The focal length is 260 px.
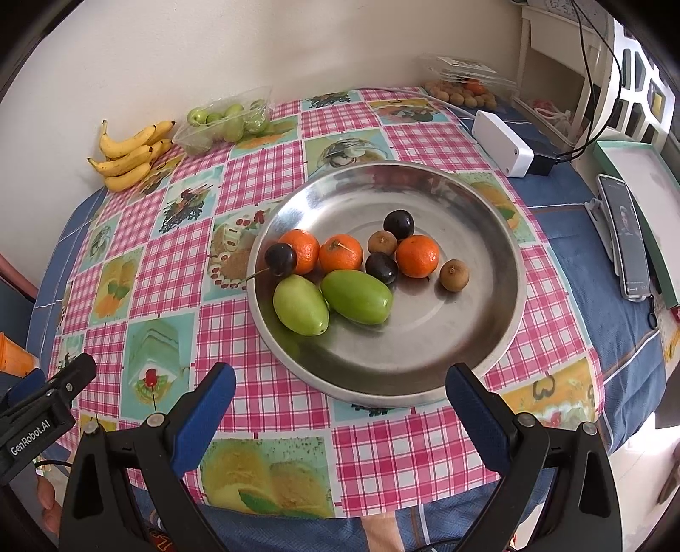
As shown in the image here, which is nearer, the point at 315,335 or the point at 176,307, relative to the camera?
the point at 315,335

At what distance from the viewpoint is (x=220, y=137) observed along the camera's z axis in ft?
1.195

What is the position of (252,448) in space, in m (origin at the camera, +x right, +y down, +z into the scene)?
(-0.069, 0.125, 0.173)

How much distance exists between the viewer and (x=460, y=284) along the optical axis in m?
0.195

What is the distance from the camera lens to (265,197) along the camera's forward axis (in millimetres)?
298

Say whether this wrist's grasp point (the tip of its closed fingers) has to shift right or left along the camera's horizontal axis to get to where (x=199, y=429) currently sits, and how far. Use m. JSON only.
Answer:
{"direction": "left", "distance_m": 0.048}

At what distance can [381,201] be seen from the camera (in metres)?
0.265

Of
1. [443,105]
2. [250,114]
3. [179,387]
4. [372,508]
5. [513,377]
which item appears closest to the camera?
[372,508]

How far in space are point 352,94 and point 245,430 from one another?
565 mm

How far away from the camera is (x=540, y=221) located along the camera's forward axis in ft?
0.759

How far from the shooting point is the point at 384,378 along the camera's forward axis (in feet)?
0.598

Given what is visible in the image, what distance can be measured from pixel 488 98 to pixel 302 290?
0.531 metres

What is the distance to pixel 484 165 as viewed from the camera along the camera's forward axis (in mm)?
281

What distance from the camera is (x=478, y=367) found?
0.150 metres

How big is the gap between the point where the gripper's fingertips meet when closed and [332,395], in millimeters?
43

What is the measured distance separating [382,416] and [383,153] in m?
0.308

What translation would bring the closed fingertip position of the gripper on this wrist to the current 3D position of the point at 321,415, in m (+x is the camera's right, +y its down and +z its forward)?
(-0.014, 0.057, 0.052)

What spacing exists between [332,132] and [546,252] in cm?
33.5

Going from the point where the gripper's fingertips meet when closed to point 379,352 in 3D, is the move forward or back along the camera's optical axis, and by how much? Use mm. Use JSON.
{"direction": "forward", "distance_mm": 70}

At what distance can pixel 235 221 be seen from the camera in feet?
0.941

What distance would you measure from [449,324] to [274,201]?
23.3 centimetres

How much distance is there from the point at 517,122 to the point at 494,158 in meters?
0.204

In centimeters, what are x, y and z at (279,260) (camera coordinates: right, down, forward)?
(-4.5, -2.4, 19.4)

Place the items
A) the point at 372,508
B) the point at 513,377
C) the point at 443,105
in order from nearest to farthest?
the point at 372,508 → the point at 513,377 → the point at 443,105

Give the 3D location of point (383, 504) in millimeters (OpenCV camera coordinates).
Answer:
(32, 155, 140)

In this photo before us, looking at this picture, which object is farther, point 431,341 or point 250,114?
point 250,114

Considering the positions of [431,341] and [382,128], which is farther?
[382,128]
